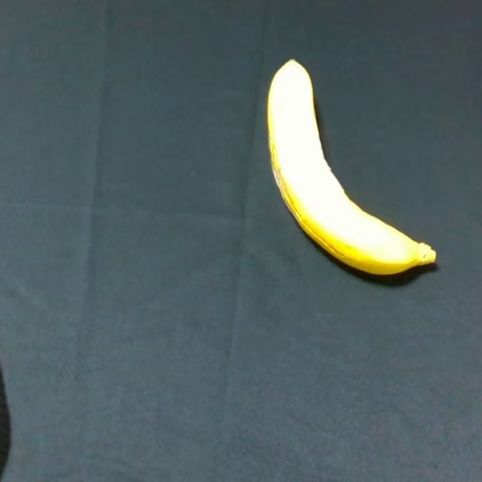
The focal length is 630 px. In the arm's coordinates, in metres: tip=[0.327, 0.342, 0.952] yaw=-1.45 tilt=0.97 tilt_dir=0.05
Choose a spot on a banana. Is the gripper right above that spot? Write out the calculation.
Banana: at (320, 189)
Going straight down, the gripper lands: below the picture
Error right in the picture ≈ 0.066 m
Error up in the picture ≈ 0.188 m
Picture right, in the arm's axes = (cos(yaw), sin(yaw)) = (cos(-1.45), sin(-1.45)) = (0.121, -0.993)
Picture up, in the arm's axes = (-sin(yaw), cos(yaw)) = (0.993, 0.121)
Move = error right · picture right + error up · picture up = 0.066 · (0.121, -0.993) + 0.188 · (0.993, 0.121) = (0.195, -0.043) m
New position = tip + move = (0.327, 0.342) + (0.195, -0.043) = (0.522, 0.299) m
Length of the move = √(0.195² + (-0.043)²) = 0.200 m
Lined up (within 0.02 m)? 0.200 ≥ 0.02, so no
